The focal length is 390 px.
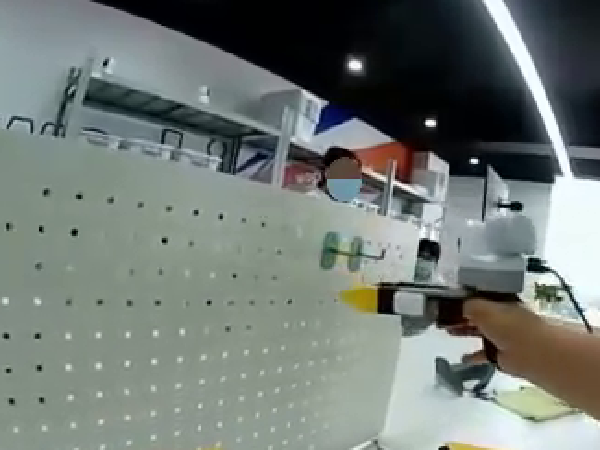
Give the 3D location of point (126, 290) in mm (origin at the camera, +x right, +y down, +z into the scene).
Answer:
(-137, 48, 283)

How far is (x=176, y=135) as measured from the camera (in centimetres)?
284.5

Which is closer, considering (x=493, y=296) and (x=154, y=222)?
(x=154, y=222)

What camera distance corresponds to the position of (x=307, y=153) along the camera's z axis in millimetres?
3227

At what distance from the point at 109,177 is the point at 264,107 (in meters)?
3.108

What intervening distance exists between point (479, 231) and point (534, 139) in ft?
17.136

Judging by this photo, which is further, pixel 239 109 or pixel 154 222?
pixel 239 109

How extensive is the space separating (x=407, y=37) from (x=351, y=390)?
3246 mm

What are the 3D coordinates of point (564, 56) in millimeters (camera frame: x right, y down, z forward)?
(2196, -1533, 2556)

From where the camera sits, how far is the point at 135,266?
28.8 centimetres

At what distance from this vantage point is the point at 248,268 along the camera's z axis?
370 millimetres

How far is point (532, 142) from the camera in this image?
4544 mm

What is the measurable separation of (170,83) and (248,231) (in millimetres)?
2825

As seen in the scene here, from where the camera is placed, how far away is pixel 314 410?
1.504ft

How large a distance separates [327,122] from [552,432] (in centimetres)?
383.2

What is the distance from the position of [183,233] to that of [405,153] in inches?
202.78

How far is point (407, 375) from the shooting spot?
3.174 feet

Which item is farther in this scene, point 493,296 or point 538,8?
point 538,8

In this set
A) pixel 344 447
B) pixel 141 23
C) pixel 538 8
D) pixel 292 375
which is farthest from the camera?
pixel 141 23

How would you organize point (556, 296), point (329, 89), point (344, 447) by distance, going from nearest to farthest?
point (344, 447) → point (556, 296) → point (329, 89)

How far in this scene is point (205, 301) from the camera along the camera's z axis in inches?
13.29

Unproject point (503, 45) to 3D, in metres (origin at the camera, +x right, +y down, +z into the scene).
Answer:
(1.660, -1.577, 2.728)

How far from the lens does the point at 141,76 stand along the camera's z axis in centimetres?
259.8
